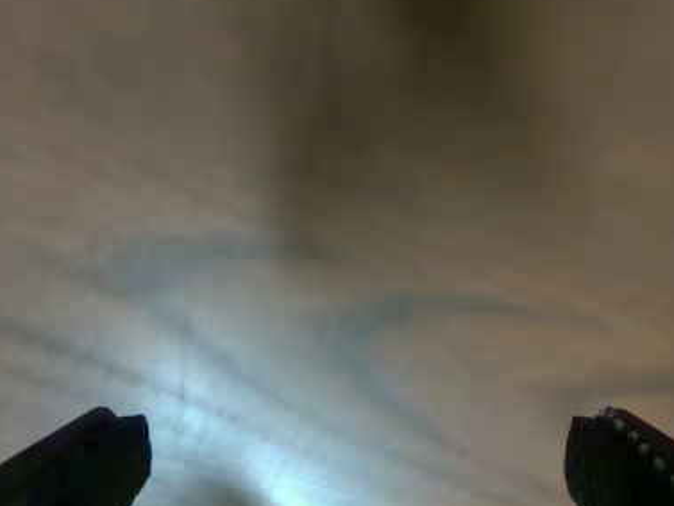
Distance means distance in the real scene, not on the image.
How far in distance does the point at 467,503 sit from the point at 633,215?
0.15 m

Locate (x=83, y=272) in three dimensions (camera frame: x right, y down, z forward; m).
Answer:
(-0.107, 0.008, 0.250)

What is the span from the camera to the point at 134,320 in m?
0.25

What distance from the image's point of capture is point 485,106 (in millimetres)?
259

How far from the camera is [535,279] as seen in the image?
0.26m

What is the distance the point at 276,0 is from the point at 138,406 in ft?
0.61

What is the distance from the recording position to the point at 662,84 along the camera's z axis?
26.5 centimetres

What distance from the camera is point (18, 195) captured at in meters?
0.25

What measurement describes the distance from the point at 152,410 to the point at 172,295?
0.05 m

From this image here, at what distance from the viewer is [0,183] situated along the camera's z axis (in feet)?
0.81

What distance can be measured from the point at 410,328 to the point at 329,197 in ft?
0.22

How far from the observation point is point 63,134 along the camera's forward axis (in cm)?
24.7

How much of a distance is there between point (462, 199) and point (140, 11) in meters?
0.16

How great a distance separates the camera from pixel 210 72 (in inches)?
9.86

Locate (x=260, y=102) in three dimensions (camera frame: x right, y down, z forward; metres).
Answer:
(-0.033, -0.065, 0.252)

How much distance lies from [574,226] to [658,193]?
45 millimetres

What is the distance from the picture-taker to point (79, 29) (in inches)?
9.69

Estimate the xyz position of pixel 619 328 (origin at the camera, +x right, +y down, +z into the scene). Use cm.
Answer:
(13.3, 3.5, 26.8)
